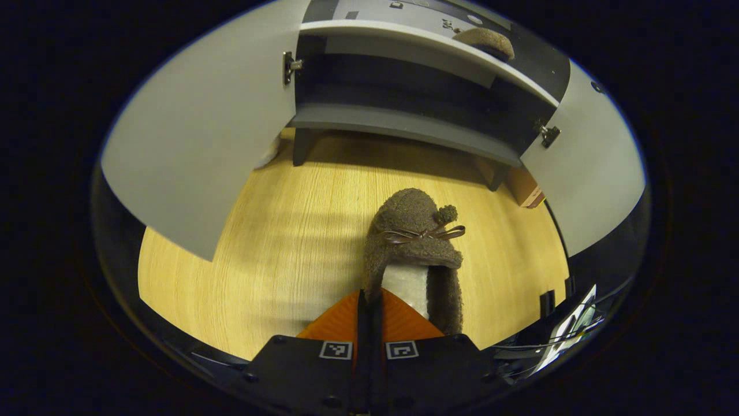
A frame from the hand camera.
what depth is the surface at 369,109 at ~26.2 centimetres
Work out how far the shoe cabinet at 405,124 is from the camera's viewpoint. ~25.3 centimetres
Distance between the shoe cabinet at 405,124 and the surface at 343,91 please ~16.4 centimetres
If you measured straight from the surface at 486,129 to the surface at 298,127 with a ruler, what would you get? ~38.3 centimetres
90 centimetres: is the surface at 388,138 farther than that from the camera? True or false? false
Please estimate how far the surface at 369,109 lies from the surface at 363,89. ~10.8 centimetres
